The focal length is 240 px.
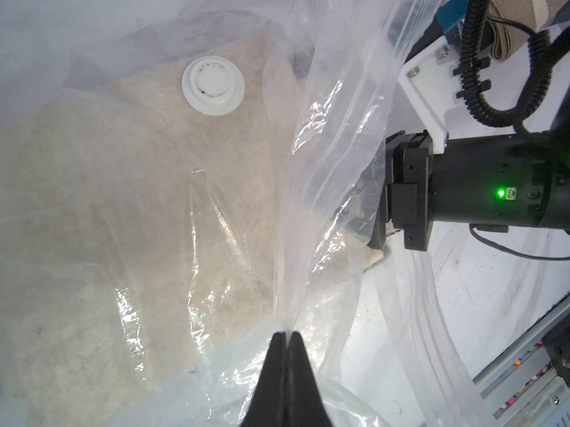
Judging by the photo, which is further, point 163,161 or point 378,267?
point 378,267

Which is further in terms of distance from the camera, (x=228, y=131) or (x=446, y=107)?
(x=228, y=131)

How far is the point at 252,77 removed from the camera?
29.8 cm

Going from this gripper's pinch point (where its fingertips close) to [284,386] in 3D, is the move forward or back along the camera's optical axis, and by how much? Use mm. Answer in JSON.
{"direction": "back", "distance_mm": 24}

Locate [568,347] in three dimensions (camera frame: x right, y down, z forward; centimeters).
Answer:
(41.0, 18.1, 33.7)

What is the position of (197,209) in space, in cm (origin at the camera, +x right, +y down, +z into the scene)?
(-9.6, -0.5, 26.8)

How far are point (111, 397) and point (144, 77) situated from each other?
0.315 metres

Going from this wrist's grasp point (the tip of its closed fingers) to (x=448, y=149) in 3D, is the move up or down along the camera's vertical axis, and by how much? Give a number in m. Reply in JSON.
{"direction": "up", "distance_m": 0.091}

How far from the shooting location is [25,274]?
23.5 centimetres

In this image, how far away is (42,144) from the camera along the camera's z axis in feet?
0.822

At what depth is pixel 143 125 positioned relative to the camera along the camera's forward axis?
26.9cm

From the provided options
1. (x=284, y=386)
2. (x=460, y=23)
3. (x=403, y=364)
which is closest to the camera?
(x=284, y=386)

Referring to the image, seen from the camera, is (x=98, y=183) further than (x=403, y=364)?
No

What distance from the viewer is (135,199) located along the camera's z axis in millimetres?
259

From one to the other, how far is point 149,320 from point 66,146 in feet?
0.625

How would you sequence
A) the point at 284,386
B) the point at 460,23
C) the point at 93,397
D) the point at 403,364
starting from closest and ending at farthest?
the point at 284,386 < the point at 460,23 < the point at 93,397 < the point at 403,364

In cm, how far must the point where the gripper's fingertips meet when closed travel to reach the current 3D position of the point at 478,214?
15.1

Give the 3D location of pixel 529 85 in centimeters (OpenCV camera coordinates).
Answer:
(14.3, -7.0, 13.4)

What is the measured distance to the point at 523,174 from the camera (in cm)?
14.2

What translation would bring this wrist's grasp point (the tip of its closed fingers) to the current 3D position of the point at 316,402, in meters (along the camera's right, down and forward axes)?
(0.006, -0.002, -0.033)

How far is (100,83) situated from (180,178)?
0.131 metres

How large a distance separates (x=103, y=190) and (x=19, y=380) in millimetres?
175

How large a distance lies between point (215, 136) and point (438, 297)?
0.344 m

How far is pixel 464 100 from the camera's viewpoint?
0.520 ft

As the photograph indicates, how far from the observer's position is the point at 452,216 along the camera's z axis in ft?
0.556

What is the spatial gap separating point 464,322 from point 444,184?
25.5cm

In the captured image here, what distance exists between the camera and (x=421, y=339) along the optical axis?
302 millimetres
